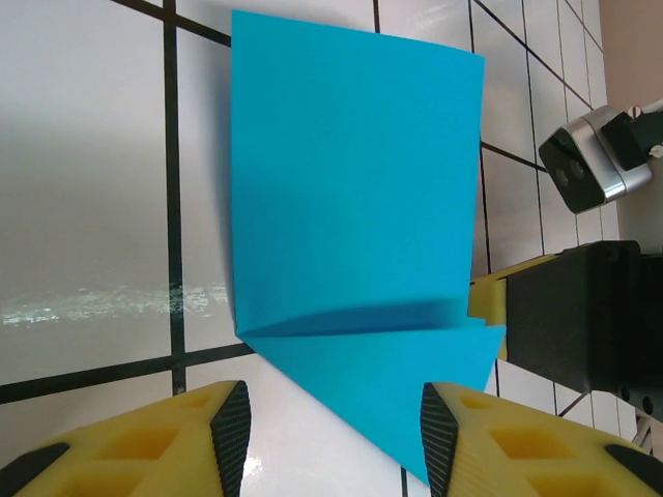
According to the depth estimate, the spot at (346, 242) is 5.5 in from the camera.
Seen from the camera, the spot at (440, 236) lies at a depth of 6.0 in.
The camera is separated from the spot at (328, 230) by 5.4 in.
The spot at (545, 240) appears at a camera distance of 13.0 in.
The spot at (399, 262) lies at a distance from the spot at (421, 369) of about 1.7 in.
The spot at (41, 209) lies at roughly 3.7 in from the camera.
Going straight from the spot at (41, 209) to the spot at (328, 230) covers 3.1 in.
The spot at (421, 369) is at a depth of 6.1 in.
